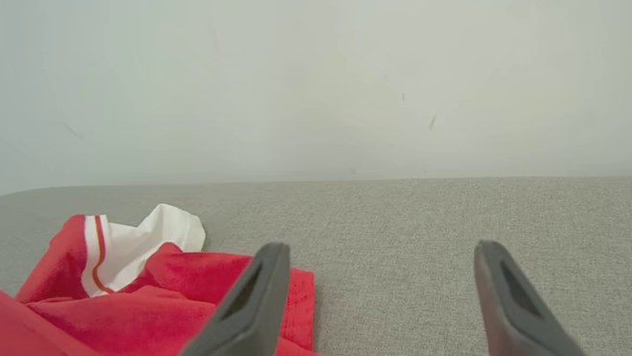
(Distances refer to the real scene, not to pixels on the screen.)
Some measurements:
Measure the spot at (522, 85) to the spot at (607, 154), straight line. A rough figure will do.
13 centimeters.

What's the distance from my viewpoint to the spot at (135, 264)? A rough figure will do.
37 centimeters.

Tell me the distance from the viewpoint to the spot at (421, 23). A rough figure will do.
51 centimeters.

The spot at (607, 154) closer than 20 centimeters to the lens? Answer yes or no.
No.

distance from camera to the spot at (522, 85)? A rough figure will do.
50 centimeters.

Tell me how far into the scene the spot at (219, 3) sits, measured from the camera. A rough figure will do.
59 centimeters.

